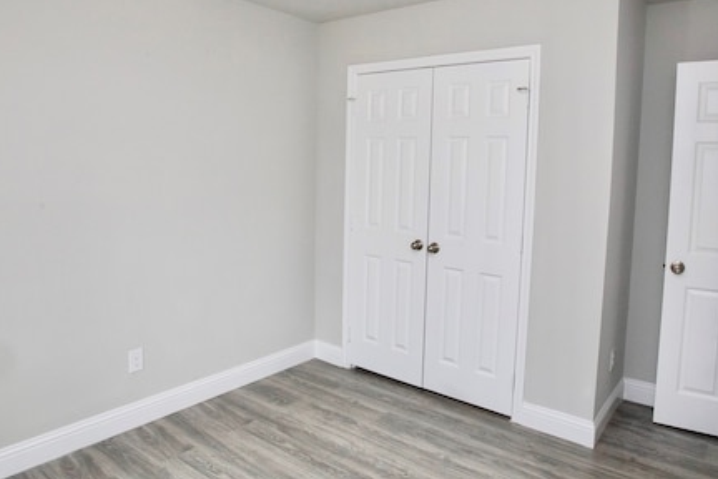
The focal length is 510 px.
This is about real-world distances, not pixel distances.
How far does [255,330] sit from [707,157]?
2928 millimetres

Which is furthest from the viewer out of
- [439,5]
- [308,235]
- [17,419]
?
[308,235]

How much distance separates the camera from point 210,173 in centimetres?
312

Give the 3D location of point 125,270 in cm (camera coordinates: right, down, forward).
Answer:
(-123, 15, 281)

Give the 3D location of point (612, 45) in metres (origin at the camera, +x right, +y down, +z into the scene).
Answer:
(1.27, -0.97, 2.42)

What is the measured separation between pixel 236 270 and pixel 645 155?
2.67 m

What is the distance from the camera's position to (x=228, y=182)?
323cm

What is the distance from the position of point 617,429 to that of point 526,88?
1.97 m

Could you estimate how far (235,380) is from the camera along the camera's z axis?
3.42 m

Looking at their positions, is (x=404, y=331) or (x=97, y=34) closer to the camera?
(x=97, y=34)

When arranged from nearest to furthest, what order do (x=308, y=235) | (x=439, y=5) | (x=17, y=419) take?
(x=17, y=419) < (x=439, y=5) < (x=308, y=235)

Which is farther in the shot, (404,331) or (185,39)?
(404,331)

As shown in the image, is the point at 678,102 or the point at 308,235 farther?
the point at 308,235

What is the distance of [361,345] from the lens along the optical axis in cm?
366

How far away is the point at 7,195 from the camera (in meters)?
2.37

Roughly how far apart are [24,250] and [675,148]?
334 centimetres

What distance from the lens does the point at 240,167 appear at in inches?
129

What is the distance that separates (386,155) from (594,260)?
1.45m

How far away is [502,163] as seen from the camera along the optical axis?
2841mm

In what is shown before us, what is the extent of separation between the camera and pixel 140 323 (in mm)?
2930

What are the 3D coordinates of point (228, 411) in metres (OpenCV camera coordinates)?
(-0.76, 1.00, 3.14)

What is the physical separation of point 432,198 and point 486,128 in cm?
55

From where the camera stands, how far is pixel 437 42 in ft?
9.93
